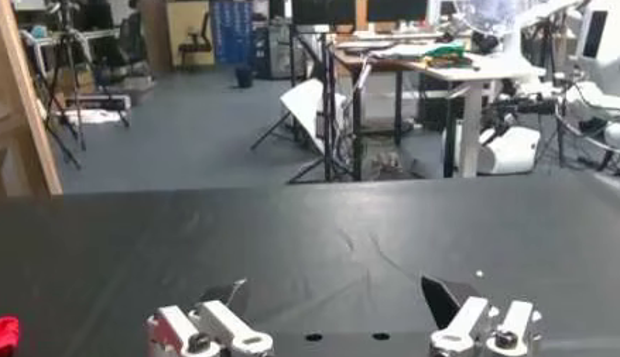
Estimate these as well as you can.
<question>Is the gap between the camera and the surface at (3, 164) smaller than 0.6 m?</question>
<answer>Nope.</answer>
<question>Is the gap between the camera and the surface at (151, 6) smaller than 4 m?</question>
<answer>Nope.</answer>
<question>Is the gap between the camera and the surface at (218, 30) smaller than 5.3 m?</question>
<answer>Nope.</answer>
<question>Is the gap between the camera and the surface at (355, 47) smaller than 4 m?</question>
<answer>Yep.</answer>
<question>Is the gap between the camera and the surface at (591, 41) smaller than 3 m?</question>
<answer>Yep.</answer>
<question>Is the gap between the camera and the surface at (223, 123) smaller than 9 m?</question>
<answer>Yep.</answer>
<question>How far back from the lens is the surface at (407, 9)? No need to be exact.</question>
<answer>3.7 m.</answer>
